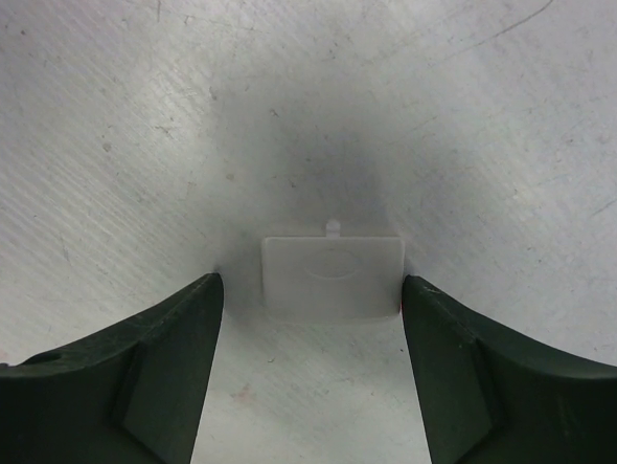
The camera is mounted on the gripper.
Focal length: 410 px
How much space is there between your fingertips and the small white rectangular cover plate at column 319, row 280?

0.4 cm.

